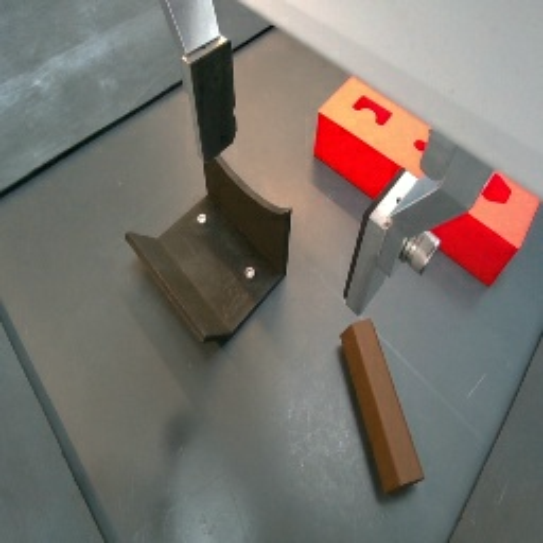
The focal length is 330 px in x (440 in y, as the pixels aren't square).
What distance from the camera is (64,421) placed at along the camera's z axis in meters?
0.276

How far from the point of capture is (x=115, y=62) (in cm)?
43.9

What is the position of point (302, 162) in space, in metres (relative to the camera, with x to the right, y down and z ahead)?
(0.047, -0.104, 0.419)

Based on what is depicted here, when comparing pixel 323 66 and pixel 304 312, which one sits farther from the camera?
pixel 323 66

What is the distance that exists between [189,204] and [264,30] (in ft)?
1.028

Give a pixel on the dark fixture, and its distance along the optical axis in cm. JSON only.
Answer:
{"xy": [213, 266], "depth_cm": 33.8}

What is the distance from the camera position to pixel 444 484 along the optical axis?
0.258 meters

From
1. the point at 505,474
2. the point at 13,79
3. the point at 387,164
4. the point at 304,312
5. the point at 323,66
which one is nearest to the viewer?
the point at 505,474

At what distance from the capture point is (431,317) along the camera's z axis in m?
0.323

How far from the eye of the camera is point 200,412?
28.1 centimetres

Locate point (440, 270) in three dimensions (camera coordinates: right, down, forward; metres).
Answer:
(0.185, -0.001, 0.348)

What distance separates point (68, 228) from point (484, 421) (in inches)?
17.17

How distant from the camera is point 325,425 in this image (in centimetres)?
27.7

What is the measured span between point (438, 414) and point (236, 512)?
17.9 centimetres

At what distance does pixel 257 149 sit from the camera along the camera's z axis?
0.427 metres

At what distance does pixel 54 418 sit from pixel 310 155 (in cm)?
34.5

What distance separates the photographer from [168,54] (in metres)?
0.474

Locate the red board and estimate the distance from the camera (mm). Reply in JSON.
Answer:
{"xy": [365, 141], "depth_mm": 361}

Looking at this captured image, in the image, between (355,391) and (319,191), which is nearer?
(355,391)
